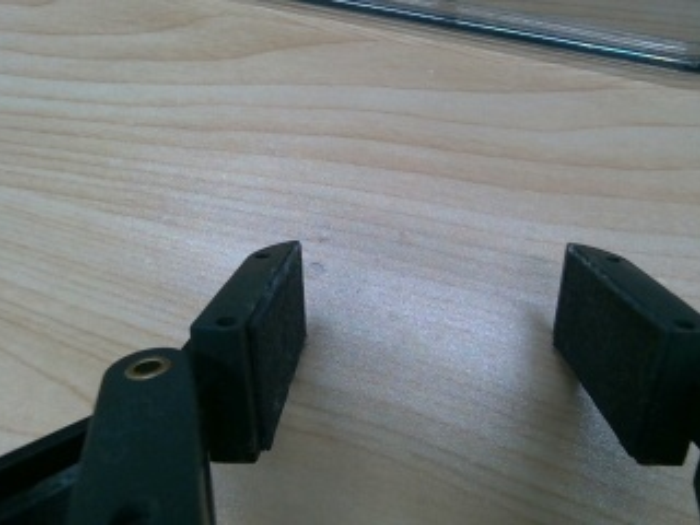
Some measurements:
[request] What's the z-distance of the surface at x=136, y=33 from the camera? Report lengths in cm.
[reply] 16.5 cm
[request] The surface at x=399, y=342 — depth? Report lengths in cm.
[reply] 10.5 cm
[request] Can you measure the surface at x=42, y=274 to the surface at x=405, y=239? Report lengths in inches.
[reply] 3.4 in
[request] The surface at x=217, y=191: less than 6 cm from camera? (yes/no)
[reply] no
